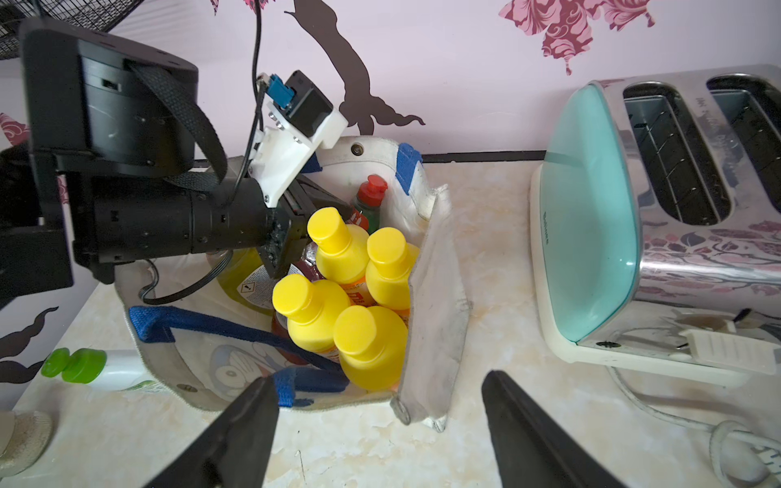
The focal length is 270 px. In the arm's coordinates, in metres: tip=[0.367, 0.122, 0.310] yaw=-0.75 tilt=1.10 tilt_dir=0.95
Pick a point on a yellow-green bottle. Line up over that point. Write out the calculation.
Yellow-green bottle: pixel (370, 331)
Going straight down, the gripper lands at: (409, 409)
Error right in the picture ≈ -0.021 m
Error up in the picture ≈ 0.037 m
Picture right, in the arm's axes = (cos(yaw), sin(yaw)) = (cos(-0.75), sin(-0.75)) = (0.732, -0.682)
Picture up, in the arm's axes = (-sin(yaw), cos(yaw)) = (0.682, 0.732)
Move = error right × picture right + error up × picture up = -0.021 × (0.732, -0.682) + 0.037 × (0.682, 0.732) = (0.010, 0.041) m
Target = tip + move = (0.367, 0.122) + (0.010, 0.041) = (0.377, 0.163) m
Distance to move = √(0.010² + 0.041²) = 0.042 m
Lined up before moving (within 0.02 m)? 0.042 ≥ 0.02, so no
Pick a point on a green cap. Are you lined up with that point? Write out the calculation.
Green cap: pixel (88, 360)
Going straight down, the gripper lands at: (409, 409)
Error right in the picture ≈ -0.338 m
Error up in the picture ≈ 0.046 m
Picture right, in the arm's axes = (cos(yaw), sin(yaw)) = (cos(-0.75), sin(-0.75)) = (0.732, -0.682)
Picture up, in the arm's axes = (-sin(yaw), cos(yaw)) = (0.682, 0.732)
Move = error right × picture right + error up × picture up = -0.338 × (0.732, -0.682) + 0.046 × (0.682, 0.732) = (-0.216, 0.264) m
Target = tip + move = (0.367, 0.122) + (-0.216, 0.264) = (0.151, 0.386) m
Distance to move = √((-0.216)² + 0.264²) = 0.341 m
Lined up (within 0.02 m)? 0.341 ≥ 0.02, so no
